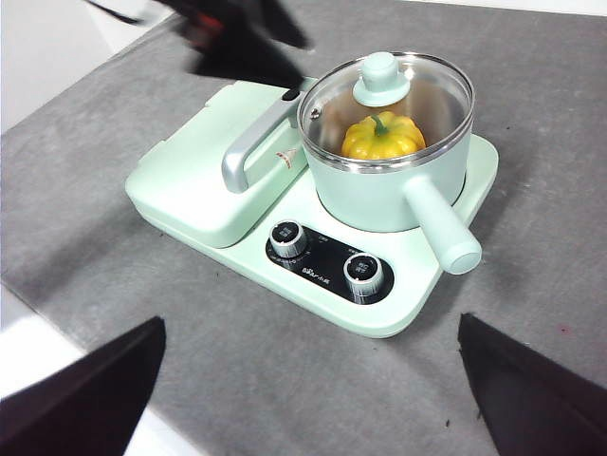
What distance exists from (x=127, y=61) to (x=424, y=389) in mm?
834

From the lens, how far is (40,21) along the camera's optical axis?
3.302 feet

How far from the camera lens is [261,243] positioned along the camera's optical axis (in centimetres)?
42.8

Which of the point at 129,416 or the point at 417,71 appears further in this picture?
the point at 417,71

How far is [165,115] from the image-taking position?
2.348 feet

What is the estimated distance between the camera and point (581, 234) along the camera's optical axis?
426 millimetres

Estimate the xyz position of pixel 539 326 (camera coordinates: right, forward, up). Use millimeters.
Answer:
(201, 378, -88)

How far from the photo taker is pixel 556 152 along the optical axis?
49.7 centimetres

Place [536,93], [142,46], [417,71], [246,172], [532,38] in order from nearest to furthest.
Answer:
[417,71], [246,172], [536,93], [532,38], [142,46]

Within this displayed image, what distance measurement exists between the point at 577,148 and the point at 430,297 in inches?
10.24

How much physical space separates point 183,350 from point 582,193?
1.464 feet

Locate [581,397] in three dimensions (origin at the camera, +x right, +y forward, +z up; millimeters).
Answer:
(49, 78, -31)

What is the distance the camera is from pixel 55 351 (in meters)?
0.464

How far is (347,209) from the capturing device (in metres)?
0.399

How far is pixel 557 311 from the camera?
1.258 ft

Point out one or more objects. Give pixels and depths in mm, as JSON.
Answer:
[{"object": "lid", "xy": [383, 78], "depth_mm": 348}, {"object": "steamer", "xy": [379, 195], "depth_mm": 366}, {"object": "yellow pumpkin", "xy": [383, 137], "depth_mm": 414}]

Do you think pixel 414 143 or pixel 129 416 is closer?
pixel 129 416

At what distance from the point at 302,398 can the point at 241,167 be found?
8.74 inches
